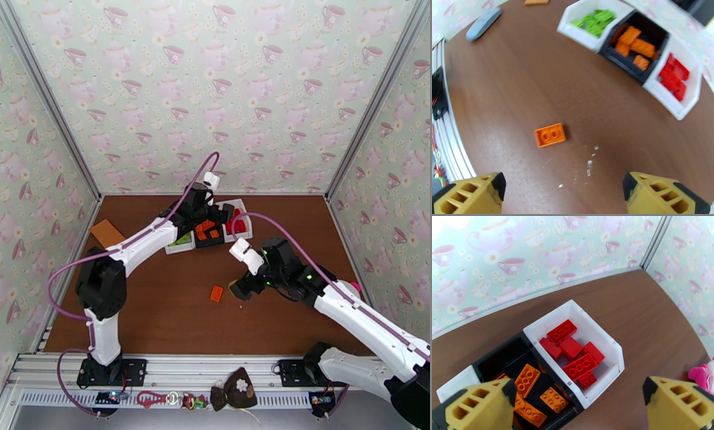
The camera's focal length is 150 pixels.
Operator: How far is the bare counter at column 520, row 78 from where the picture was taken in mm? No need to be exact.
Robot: 317 millimetres.
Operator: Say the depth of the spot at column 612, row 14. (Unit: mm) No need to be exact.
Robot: 335 millimetres.
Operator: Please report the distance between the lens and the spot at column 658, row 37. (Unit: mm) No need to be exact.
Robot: 303 millimetres.
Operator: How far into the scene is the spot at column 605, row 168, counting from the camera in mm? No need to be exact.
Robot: 254 millimetres.
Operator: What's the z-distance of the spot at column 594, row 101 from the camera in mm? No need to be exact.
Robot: 295 millimetres.
